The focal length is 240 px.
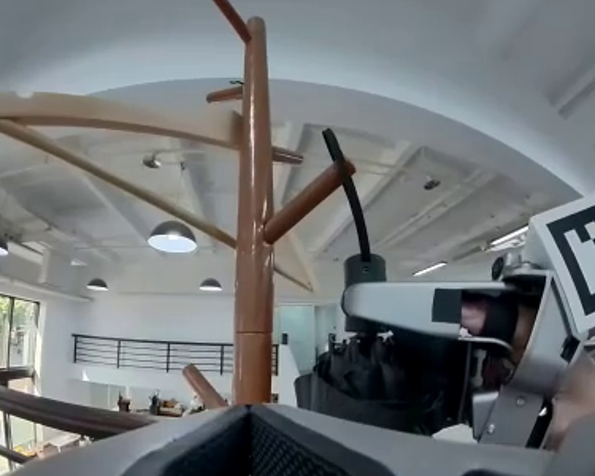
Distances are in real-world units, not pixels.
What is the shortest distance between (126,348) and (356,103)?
672.1cm

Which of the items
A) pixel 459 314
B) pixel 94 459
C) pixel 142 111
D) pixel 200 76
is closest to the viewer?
pixel 94 459

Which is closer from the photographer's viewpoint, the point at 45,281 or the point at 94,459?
the point at 94,459

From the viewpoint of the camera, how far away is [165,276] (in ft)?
16.898

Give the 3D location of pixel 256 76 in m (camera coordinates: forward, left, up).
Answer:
(0.286, 0.043, 0.207)

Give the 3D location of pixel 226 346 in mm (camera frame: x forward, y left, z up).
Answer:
(5322, 1718, -2684)

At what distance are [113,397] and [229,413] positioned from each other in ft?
23.695

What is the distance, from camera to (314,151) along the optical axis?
3275 millimetres

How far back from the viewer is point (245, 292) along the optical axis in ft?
0.599

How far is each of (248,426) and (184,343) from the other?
621.7 centimetres

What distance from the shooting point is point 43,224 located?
2.936 m

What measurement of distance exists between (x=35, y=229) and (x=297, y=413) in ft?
18.140

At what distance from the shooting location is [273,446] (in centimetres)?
6.8

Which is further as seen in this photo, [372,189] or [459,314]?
[372,189]

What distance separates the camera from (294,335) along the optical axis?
5.741 m

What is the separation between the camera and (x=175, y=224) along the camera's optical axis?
221.7 cm

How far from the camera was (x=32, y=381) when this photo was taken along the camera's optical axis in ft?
9.112

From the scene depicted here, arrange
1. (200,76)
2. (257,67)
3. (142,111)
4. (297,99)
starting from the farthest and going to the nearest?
1. (297,99)
2. (200,76)
3. (257,67)
4. (142,111)

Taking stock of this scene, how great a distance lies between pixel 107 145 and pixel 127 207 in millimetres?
1447

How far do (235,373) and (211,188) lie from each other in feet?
12.729

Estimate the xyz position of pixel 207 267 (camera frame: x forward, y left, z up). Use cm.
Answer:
(552.9, 218.9, -67.6)

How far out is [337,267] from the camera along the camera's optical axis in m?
6.096

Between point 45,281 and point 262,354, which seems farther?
point 45,281
